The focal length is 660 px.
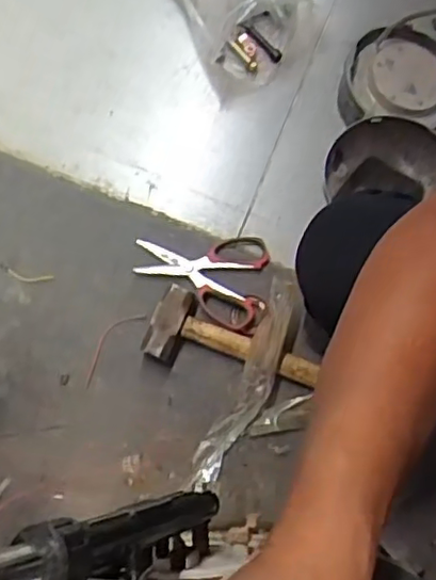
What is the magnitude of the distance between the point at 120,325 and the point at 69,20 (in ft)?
1.685

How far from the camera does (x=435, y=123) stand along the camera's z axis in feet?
3.223

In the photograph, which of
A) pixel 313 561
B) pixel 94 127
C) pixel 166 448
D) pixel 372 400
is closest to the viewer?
pixel 313 561

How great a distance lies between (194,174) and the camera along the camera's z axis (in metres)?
1.024

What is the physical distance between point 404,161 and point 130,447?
567mm

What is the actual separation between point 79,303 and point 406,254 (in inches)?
26.58

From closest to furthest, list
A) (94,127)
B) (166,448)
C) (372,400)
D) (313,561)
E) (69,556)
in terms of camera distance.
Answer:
(313,561), (372,400), (69,556), (166,448), (94,127)

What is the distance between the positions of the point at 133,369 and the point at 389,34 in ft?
2.099

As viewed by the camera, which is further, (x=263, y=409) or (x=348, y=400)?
(x=263, y=409)

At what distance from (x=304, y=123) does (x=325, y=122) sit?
34 millimetres

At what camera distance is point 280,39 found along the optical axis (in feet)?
3.542

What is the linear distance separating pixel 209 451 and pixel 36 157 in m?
0.512

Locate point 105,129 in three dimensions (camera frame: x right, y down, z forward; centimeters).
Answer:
(-17.6, -25.1, 103.5)

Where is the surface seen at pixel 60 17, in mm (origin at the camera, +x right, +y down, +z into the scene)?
(-254, -438, 1059)

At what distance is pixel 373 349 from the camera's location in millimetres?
349

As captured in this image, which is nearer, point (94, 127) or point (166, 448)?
point (166, 448)

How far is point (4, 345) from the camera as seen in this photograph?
97.4 cm

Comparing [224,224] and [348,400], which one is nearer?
[348,400]

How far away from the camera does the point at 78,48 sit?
3.432ft

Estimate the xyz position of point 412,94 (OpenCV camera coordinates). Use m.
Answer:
(0.294, -0.297, 0.981)

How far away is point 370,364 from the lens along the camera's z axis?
343 mm

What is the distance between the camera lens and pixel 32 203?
0.998m

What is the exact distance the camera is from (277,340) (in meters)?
0.896
